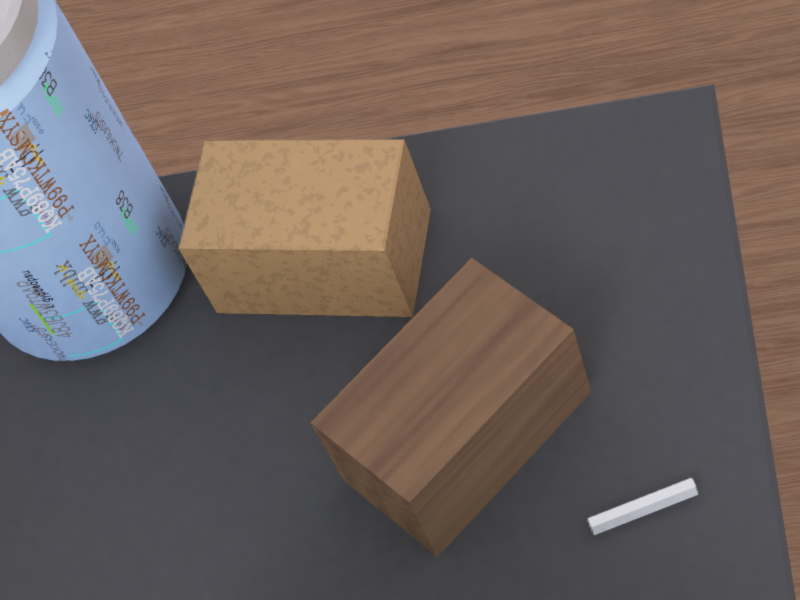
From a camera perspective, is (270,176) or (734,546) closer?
(734,546)

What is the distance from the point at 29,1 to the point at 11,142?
4.1cm

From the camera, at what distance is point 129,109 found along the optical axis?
1.898 m

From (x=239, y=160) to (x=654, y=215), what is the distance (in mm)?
138

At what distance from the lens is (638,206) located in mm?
630

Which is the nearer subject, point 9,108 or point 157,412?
point 9,108

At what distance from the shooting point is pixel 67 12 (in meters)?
1.985

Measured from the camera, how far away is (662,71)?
177.7cm

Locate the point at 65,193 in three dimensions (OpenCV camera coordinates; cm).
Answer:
(-10.1, -3.2, 57.5)

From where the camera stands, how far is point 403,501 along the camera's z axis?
21.79 inches

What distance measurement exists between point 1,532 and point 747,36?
50.51 inches

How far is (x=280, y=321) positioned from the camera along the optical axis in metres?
0.638

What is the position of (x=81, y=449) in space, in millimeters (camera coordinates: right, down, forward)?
(-105, 49, 630)

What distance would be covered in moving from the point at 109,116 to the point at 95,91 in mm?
12

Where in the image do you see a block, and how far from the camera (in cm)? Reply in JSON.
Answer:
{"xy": [454, 405], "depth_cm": 56.1}

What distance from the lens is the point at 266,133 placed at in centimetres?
184.4

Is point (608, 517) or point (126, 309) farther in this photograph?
point (126, 309)

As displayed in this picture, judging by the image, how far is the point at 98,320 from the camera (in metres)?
0.624
